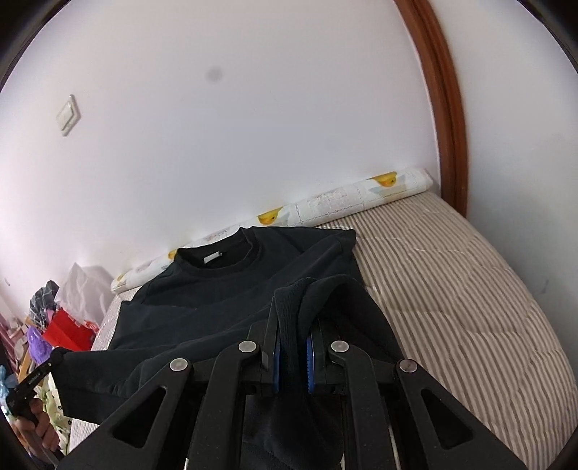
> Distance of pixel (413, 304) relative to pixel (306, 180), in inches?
11.3 inches or so.
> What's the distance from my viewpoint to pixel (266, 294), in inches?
That's 12.3 inches.
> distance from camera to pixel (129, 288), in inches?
About 19.3 inches from the camera.
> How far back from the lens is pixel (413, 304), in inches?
About 9.4 inches.
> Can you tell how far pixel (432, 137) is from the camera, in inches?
Roughly 14.5 inches.
